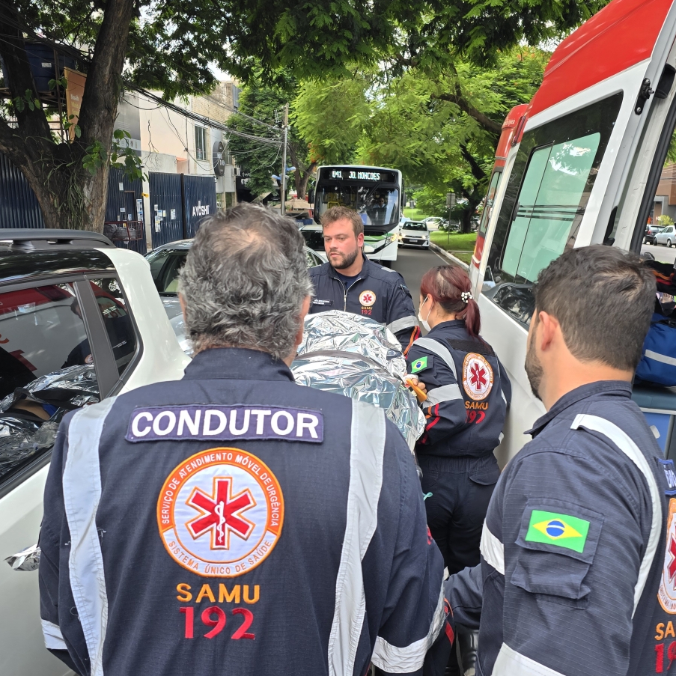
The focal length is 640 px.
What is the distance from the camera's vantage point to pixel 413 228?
111 feet

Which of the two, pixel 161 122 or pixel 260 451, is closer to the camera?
pixel 260 451

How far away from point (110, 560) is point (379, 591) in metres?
0.50

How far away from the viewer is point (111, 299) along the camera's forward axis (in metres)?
2.96

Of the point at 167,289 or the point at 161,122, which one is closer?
the point at 167,289

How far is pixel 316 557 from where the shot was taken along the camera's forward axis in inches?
44.7

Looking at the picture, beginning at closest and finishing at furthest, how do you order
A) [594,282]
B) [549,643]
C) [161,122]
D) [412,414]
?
[549,643] < [594,282] < [412,414] < [161,122]

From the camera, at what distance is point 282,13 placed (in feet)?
27.6

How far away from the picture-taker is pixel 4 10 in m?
7.75

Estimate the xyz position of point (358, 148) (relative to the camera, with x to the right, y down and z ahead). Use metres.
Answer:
(0.87, -8.12, 27.42)

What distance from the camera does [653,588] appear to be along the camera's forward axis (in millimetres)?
1153

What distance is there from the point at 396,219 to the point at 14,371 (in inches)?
674

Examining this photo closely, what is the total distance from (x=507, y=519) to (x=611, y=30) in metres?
2.47

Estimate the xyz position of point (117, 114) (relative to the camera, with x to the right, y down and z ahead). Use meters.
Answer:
(-2.76, -2.80, 8.04)

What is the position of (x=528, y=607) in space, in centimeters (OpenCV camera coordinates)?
(33, 46, 109)

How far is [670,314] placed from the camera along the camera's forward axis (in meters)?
3.02

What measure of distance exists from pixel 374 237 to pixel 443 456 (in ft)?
53.5

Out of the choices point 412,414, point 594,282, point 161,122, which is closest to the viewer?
point 594,282

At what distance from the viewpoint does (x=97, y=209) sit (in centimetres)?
812

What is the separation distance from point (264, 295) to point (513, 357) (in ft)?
7.22

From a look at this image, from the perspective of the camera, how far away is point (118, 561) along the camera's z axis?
116 cm

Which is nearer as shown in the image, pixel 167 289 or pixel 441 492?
pixel 441 492

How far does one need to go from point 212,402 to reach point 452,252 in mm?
28642
